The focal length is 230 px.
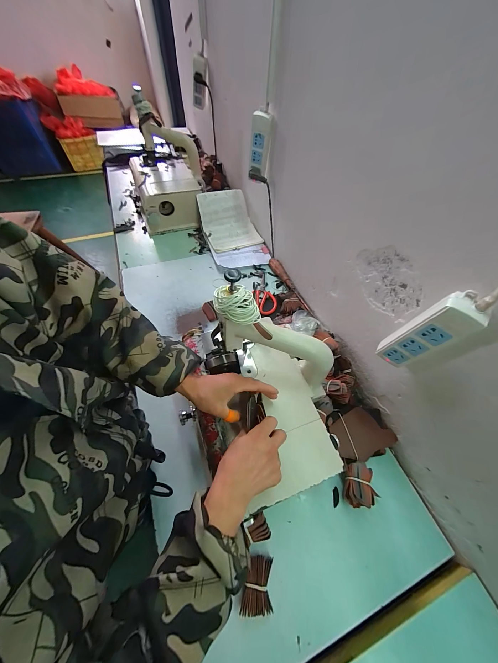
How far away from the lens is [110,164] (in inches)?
45.03

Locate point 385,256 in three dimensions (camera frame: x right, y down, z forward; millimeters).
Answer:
(254, -139, 429)

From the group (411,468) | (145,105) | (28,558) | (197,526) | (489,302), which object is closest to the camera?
(28,558)

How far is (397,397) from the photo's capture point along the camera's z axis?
19.48 inches

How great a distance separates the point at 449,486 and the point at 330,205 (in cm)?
76.0

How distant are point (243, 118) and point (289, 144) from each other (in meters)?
0.75

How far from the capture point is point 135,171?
36.07 inches

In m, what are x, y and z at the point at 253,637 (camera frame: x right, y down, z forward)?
(0.007, 0.502, 0.377)

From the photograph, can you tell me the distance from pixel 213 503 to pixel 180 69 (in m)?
1.90

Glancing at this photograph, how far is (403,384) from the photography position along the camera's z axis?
1.550 ft

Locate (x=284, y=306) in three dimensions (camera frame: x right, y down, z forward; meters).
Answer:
(0.112, -0.081, 0.732)

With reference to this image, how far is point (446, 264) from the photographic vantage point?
2.563 ft

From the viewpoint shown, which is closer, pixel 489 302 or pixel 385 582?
pixel 489 302

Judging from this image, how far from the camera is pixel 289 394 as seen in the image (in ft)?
1.52

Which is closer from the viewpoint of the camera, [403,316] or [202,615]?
[202,615]

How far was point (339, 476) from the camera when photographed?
1.684 ft

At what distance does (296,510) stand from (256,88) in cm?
145.8

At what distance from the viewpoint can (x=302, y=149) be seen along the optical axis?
575 millimetres

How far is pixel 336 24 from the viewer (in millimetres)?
603

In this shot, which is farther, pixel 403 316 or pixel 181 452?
pixel 181 452

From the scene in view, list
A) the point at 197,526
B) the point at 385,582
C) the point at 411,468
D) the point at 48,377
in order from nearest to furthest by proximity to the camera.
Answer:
the point at 48,377
the point at 197,526
the point at 385,582
the point at 411,468

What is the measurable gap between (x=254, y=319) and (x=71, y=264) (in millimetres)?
256

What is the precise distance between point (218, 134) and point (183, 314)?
3.685 ft
